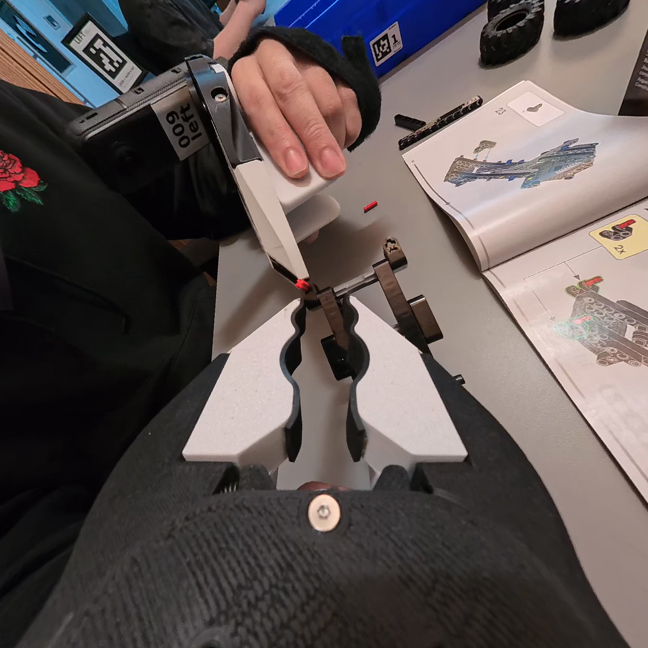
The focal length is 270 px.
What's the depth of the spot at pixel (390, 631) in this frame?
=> 3.8 centimetres.
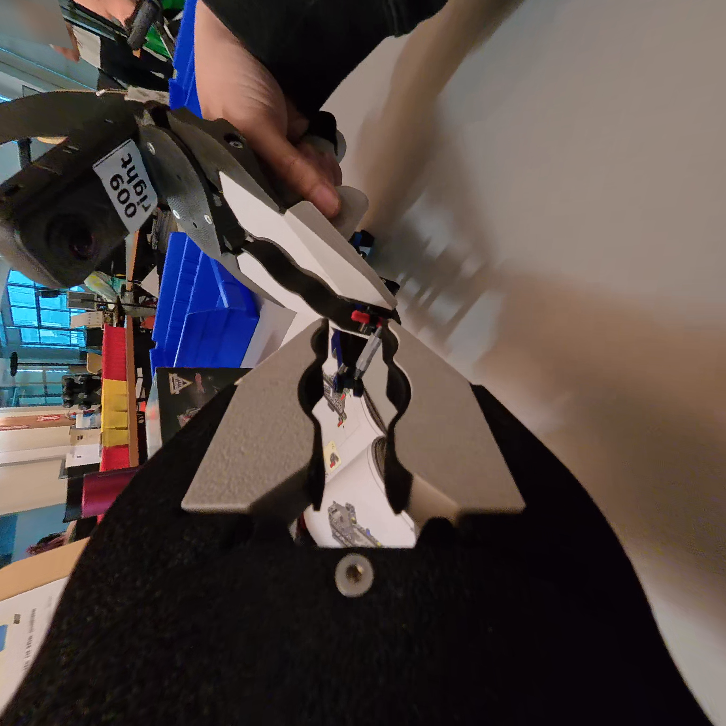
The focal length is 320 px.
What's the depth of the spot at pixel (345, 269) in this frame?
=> 14.6 centimetres.
